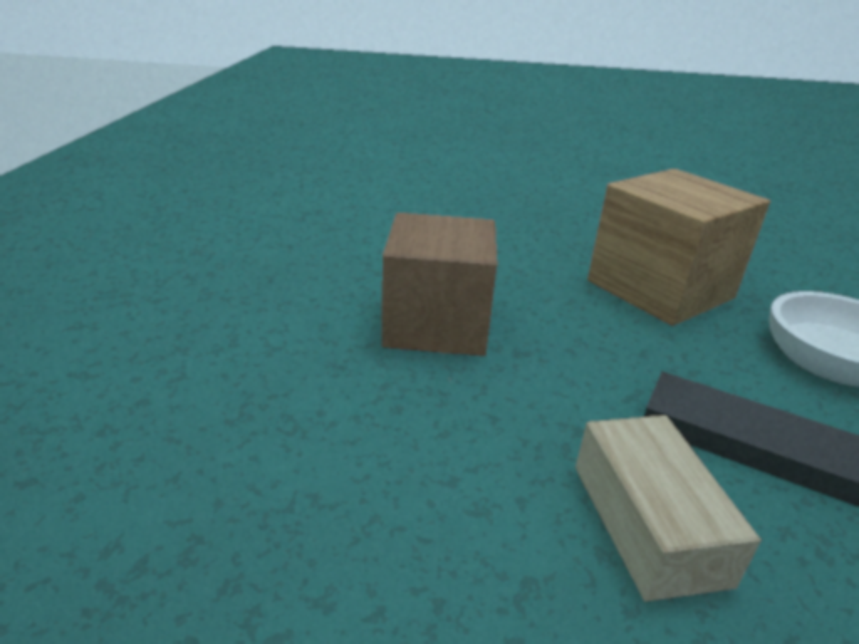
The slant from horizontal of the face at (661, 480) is 0°.
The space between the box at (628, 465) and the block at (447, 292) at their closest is 7.2 centimeters.
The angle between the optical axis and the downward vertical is 58°.
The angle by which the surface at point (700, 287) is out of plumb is 0°.
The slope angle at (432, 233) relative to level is 0°.
